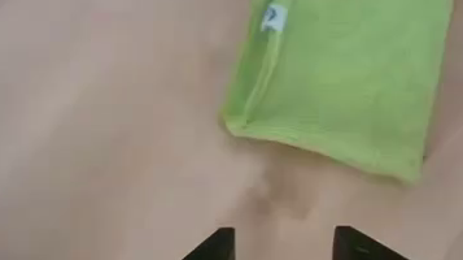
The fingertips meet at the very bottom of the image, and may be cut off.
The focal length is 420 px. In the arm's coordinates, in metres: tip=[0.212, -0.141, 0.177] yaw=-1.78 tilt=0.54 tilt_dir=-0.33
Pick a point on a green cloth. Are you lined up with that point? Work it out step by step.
Green cloth: pixel (335, 82)
Where the gripper would land: (236, 253)
Offset right in the picture ~ 0.073 m
Offset up in the picture ~ 0.125 m
Picture right, in the arm's axes = (cos(yaw), sin(yaw)) = (cos(-1.78), sin(-1.78)) = (-0.208, -0.978)
Picture up, in the arm's axes = (-sin(yaw), cos(yaw)) = (0.978, -0.208)
Move = offset right * picture right + offset up * picture up = 0.073 * (-0.208, -0.978) + 0.125 * (0.978, -0.208) = (0.107, -0.097) m
New position = tip + move = (0.212, -0.141) + (0.107, -0.097) = (0.319, -0.238) m
Distance to move = sqrt(0.107**2 + (-0.097)**2) = 0.144 m
Lined up (within 0.02 m)? 0.144 >= 0.02, so no
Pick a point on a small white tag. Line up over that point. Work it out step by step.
Small white tag: pixel (275, 17)
Where the gripper would land: (236, 253)
Offset right in the picture ~ 0.027 m
Offset up in the picture ~ 0.168 m
Picture right, in the arm's axes = (cos(yaw), sin(yaw)) = (cos(-1.78), sin(-1.78)) = (-0.208, -0.978)
Picture up, in the arm's axes = (-sin(yaw), cos(yaw)) = (0.978, -0.208)
Move = offset right * picture right + offset up * picture up = 0.027 * (-0.208, -0.978) + 0.168 * (0.978, -0.208) = (0.159, -0.061) m
New position = tip + move = (0.212, -0.141) + (0.159, -0.061) = (0.371, -0.202) m
Distance to move = sqrt(0.159**2 + (-0.061)**2) = 0.170 m
Lined up before moving (within 0.02 m)? 0.170 >= 0.02, so no
